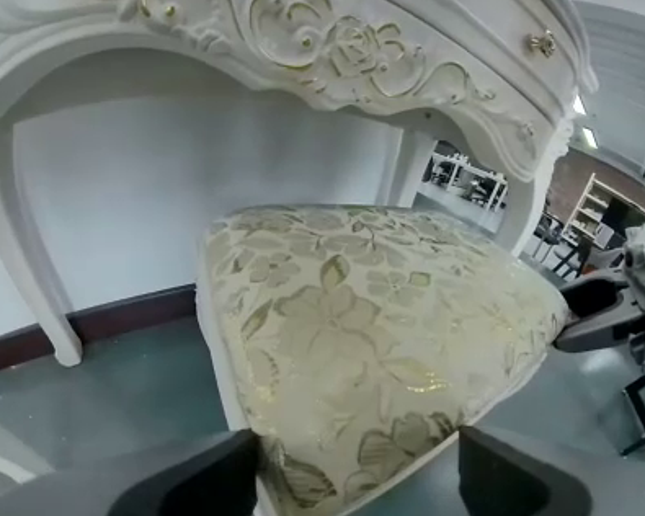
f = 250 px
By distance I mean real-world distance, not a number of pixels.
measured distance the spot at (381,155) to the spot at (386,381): 72.3 cm
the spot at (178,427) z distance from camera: 40.1 cm
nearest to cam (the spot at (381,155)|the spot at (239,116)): the spot at (239,116)
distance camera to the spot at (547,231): 200.4 cm
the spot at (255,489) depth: 7.4 cm
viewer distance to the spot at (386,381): 9.7 cm
